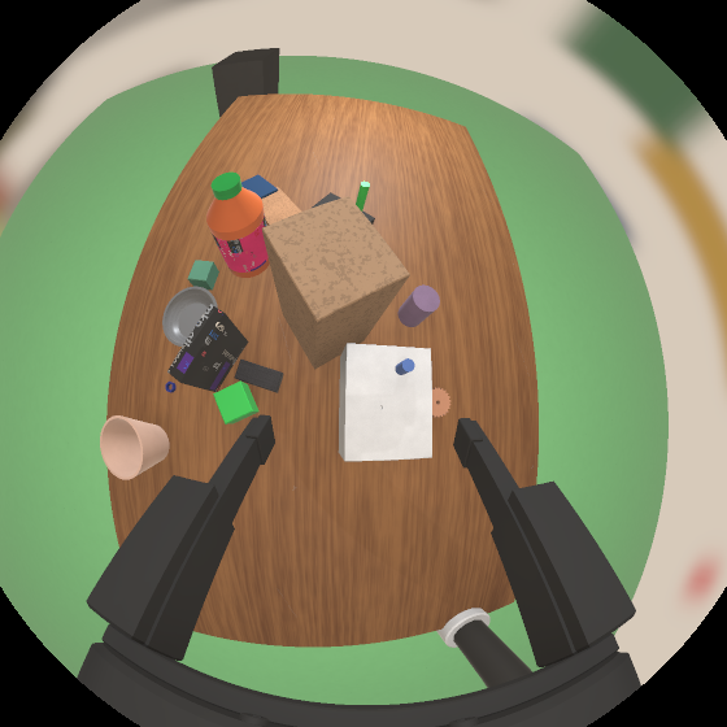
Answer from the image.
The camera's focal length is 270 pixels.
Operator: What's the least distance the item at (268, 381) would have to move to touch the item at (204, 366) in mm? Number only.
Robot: 8
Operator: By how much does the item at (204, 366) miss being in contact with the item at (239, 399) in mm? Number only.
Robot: 9
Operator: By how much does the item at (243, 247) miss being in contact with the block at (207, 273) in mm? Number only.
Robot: 14
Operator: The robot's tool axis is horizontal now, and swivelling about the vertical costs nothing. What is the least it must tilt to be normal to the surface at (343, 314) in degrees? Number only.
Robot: 1
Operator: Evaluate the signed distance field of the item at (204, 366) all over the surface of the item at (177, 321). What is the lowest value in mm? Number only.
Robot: 25
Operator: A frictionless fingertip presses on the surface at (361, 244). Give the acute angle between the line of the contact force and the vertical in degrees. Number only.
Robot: 0
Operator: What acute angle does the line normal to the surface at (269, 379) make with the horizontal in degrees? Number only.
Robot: 90
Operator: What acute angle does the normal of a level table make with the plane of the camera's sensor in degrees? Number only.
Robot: 75
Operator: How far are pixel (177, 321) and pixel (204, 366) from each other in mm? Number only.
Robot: 127
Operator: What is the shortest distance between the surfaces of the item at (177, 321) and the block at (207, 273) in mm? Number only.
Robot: 6
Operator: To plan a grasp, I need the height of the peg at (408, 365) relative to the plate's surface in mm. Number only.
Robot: 23
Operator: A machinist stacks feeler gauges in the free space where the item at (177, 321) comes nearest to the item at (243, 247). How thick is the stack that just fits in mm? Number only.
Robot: 42
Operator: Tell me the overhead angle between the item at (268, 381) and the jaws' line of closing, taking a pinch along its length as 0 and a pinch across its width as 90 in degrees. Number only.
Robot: 15
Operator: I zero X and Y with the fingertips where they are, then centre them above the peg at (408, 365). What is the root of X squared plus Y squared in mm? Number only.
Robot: 85
